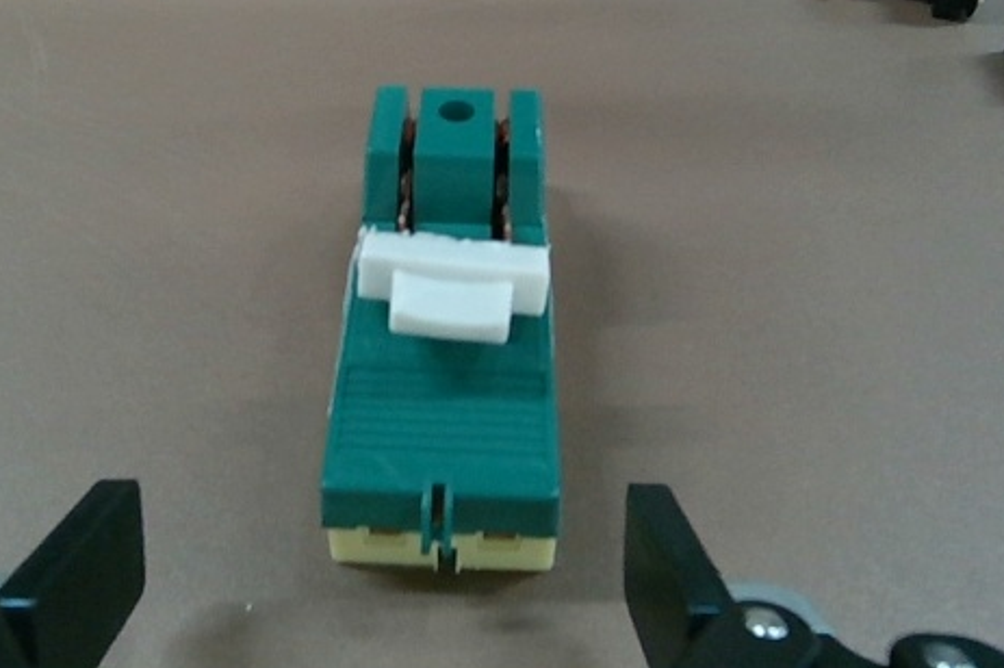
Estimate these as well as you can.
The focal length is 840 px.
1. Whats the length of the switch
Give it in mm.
Roughly 107 millimetres at its longest.
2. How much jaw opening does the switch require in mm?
Something like 43 millimetres.
